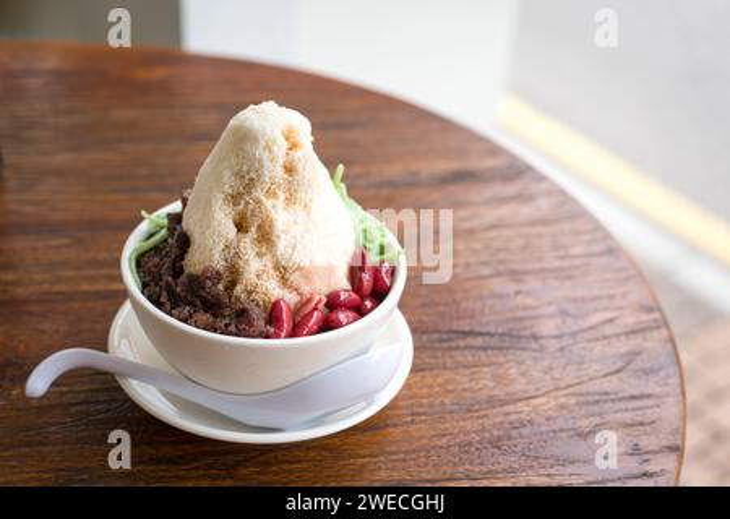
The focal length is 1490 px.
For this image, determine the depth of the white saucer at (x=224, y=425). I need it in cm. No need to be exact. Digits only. 68
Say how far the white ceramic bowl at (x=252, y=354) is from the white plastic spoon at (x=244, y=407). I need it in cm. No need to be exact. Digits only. 3
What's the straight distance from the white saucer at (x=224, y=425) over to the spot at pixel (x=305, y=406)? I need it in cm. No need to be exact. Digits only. 4
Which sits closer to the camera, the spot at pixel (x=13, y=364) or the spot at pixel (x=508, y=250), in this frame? spot at pixel (x=13, y=364)
